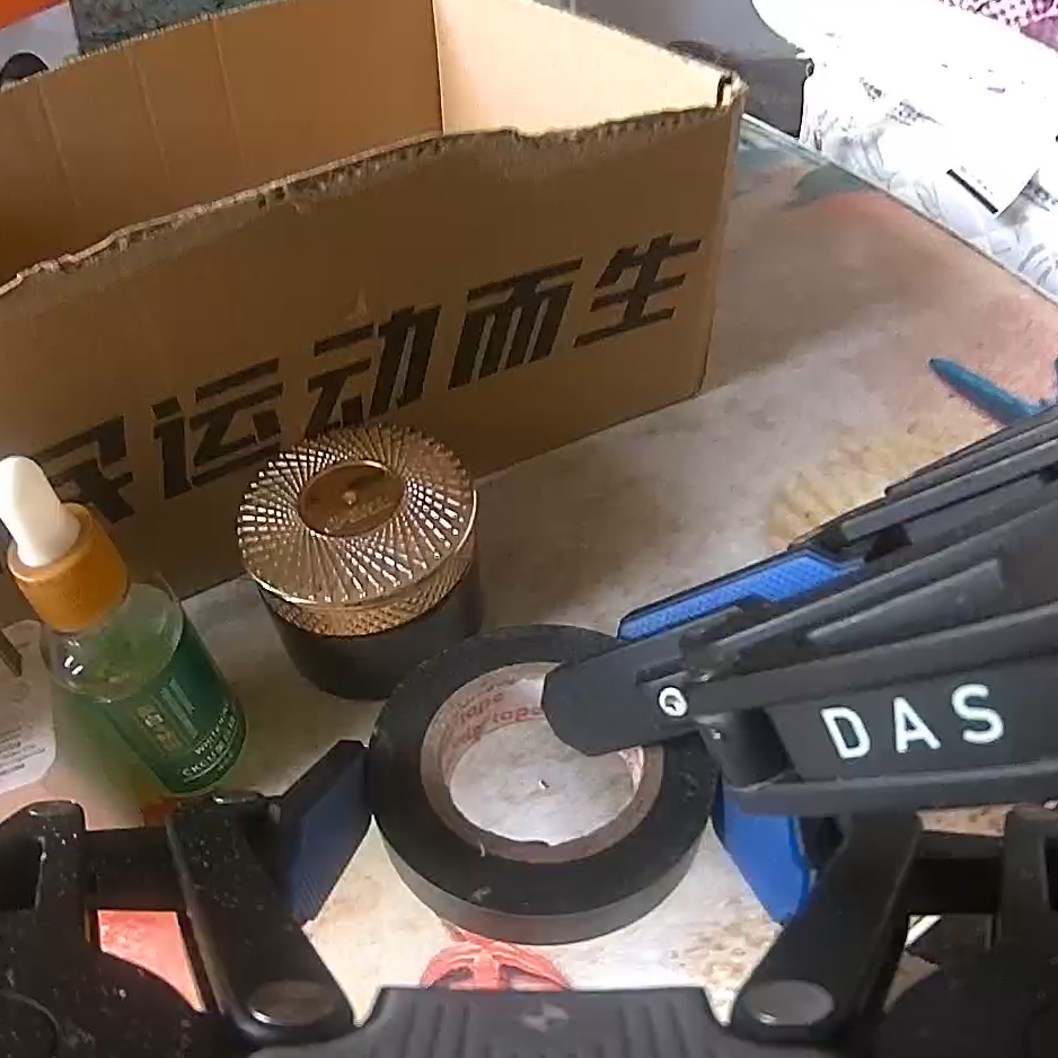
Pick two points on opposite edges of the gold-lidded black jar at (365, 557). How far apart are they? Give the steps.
Physical size: about 5.5 cm
Endpoints: (267, 606), (476, 504)
Size in the image = sqrt((476 - 267)^2 + (606 - 504)^2) = 233 px
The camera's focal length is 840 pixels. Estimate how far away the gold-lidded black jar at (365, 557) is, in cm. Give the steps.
Depth = focal length * physical size / size in the image = 840 * 5.5 / 233 = 19.8 cm
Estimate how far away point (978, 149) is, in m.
0.475
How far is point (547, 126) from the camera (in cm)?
29.8
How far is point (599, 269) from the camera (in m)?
0.224
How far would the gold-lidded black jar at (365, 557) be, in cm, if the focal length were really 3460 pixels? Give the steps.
Depth = focal length * physical size / size in the image = 3460 * 5.5 / 233 = 81.7 cm
